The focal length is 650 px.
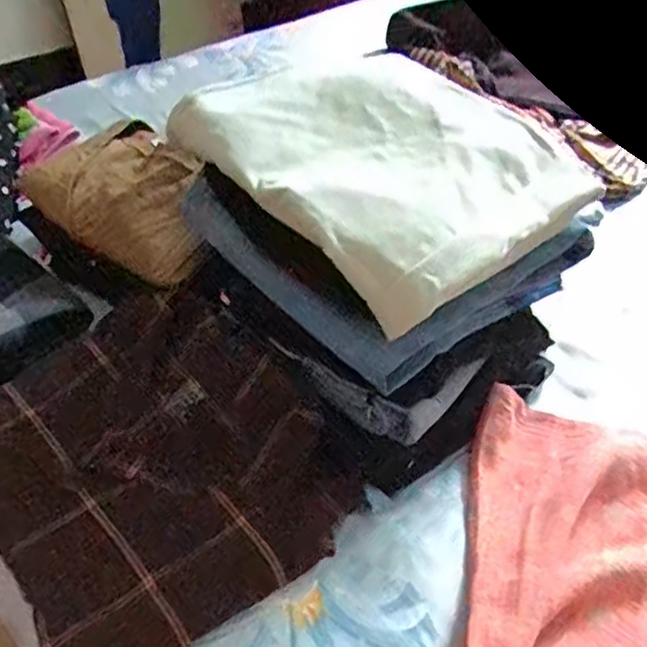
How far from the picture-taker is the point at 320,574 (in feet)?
1.650

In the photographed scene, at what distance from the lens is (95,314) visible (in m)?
0.626

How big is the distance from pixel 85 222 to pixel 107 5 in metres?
1.891

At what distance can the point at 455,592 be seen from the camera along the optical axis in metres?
0.494

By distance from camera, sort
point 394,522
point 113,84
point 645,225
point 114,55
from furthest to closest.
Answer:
1. point 114,55
2. point 113,84
3. point 645,225
4. point 394,522

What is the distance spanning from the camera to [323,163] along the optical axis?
48.6cm

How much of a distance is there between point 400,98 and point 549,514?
35.0 cm

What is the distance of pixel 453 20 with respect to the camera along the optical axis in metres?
1.114

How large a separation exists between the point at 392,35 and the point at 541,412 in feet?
2.571

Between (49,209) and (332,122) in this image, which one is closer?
(332,122)

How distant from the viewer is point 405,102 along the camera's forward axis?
52.6 cm

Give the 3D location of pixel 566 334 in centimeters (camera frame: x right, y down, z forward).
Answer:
(25.3, 1.2, 68.1)

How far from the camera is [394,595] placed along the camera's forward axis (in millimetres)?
494

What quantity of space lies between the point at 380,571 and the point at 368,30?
1.014 meters

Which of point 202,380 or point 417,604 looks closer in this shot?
point 417,604

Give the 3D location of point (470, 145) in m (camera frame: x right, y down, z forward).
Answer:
(0.113, -0.137, 0.505)

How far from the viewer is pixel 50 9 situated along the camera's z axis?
86.09 inches

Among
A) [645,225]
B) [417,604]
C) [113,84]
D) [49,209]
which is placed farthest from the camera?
[113,84]

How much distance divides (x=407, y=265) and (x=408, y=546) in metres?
0.235

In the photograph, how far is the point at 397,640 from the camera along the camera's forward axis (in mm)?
468

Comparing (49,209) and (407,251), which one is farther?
(49,209)

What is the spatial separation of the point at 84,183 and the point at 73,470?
11.73 inches

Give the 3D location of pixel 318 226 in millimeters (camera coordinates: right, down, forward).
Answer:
(-4, -64, 433)
